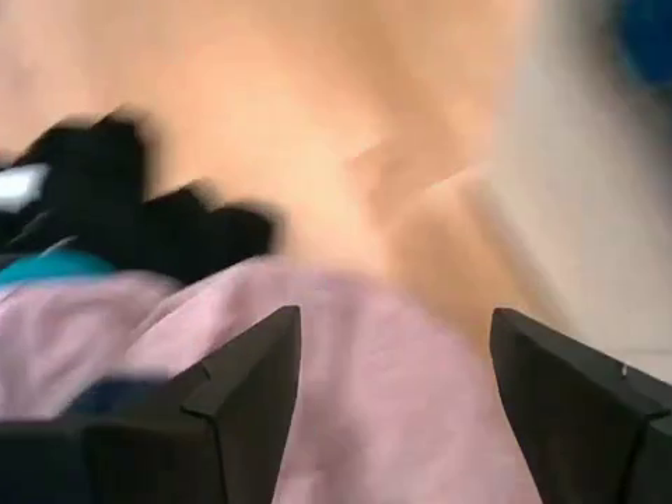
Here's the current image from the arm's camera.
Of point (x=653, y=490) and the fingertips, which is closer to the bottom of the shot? Point (x=653, y=490) is closer to the bottom edge than the fingertips.
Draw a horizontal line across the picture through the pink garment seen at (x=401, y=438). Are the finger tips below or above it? In the picture, the finger tips are above the pink garment seen at (x=401, y=438).
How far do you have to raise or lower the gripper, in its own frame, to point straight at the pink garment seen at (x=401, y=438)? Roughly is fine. The gripper should go 14 centimetres down.
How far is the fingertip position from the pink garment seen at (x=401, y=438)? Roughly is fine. My estimate: 18 centimetres.
